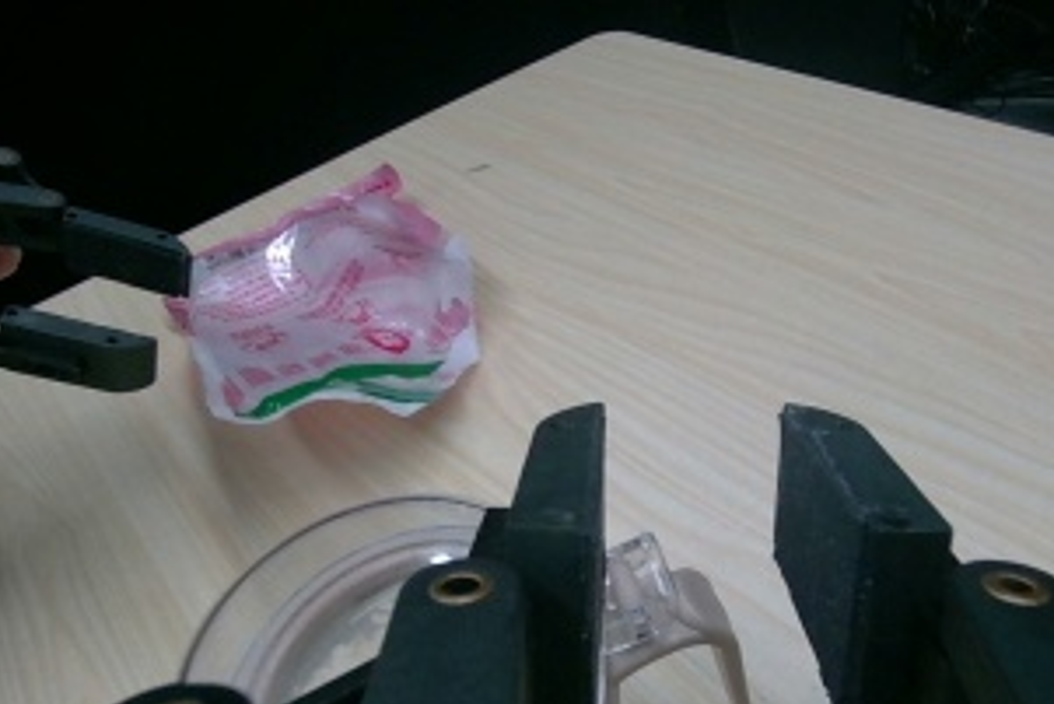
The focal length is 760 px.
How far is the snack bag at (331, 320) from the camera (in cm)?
35.5
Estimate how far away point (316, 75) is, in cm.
102.1
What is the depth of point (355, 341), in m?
0.323
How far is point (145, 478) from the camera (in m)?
0.338
